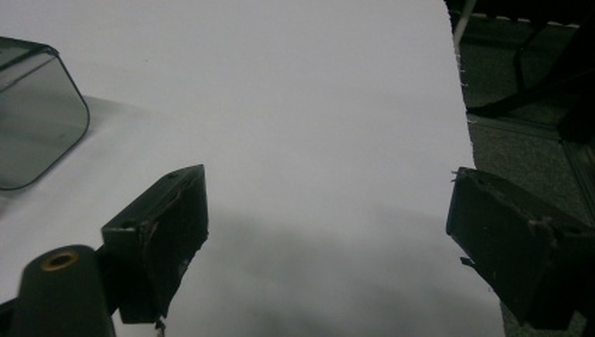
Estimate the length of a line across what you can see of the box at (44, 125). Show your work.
Actual size ≈ 6.2 cm
Edge pixels: (44, 45), (44, 172)
Size in pixels = 172 - 45 = 127 px
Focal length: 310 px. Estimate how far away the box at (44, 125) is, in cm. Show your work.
Distance from the camera = focal length * actual size / size in pixels = 310 * 6.2 / 127 = 15.1 cm
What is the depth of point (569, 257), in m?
0.061
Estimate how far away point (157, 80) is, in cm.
21.8
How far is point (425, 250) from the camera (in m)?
0.132
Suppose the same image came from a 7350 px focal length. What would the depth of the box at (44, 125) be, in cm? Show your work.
Distance from the camera = focal length * actual size / size in pixels = 7350 * 6.2 / 127 = 358.8 cm
